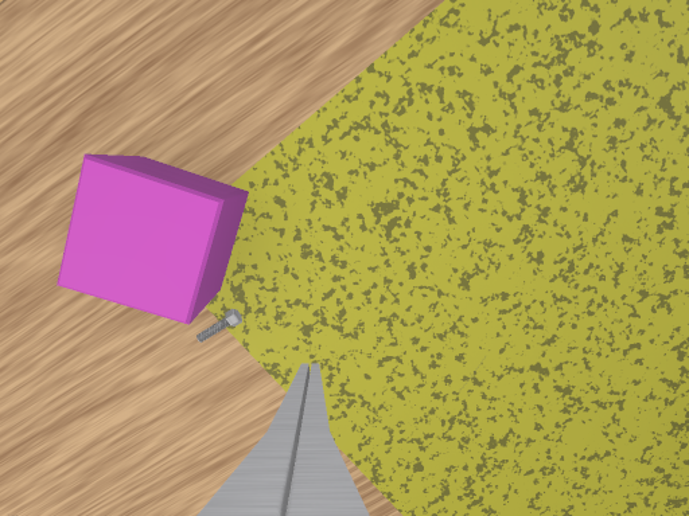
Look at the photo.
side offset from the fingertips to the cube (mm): 50 left
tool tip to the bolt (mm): 68
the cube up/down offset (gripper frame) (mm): 42 up
